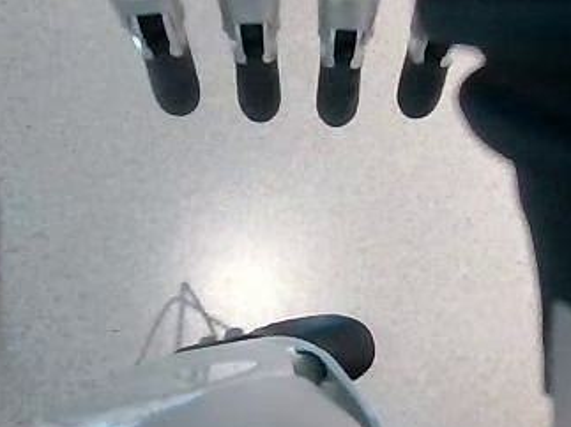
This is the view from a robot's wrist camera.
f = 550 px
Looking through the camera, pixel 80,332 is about 499 mm away.
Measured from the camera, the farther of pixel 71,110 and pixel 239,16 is pixel 71,110.
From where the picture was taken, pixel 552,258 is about 74 mm away.
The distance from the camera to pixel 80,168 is 553 mm.
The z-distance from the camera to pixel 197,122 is 582 mm.
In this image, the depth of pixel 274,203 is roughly 559 mm.
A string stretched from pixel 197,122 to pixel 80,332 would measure 237 mm.
